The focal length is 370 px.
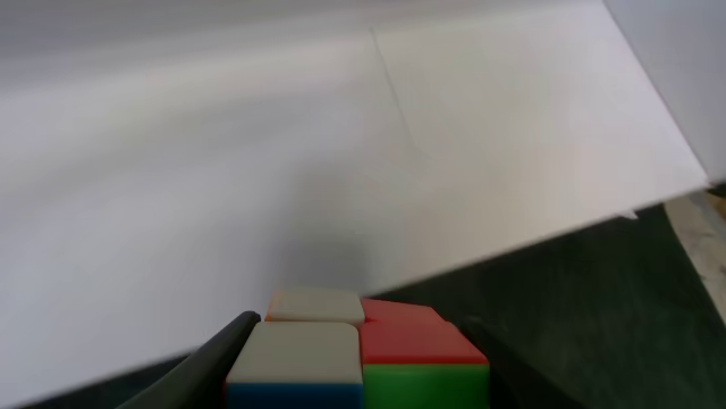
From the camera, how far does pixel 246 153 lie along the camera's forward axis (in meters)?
0.183

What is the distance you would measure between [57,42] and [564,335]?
0.360 metres

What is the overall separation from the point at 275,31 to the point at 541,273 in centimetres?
24.8

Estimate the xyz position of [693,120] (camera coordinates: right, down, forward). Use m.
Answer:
(0.198, -0.052, 0.220)

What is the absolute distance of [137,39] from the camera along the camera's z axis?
19.5cm

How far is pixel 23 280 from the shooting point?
15.3 cm

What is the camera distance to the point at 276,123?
0.624 feet

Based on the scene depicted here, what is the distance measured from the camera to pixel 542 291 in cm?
27.6

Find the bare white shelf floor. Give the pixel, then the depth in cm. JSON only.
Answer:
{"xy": [340, 170], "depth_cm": 18.7}

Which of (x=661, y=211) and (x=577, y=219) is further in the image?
(x=661, y=211)

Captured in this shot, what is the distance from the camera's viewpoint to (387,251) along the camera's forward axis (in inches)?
6.95

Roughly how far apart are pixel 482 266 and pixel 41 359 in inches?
9.96

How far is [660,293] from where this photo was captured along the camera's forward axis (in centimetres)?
28.9

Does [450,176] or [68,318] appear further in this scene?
[450,176]

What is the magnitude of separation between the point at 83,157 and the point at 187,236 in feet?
0.209

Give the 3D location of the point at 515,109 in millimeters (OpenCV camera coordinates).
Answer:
(89, -57, 214)

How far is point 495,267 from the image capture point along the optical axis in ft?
0.908

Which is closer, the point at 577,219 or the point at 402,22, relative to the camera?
the point at 577,219

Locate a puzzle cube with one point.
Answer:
(353, 361)
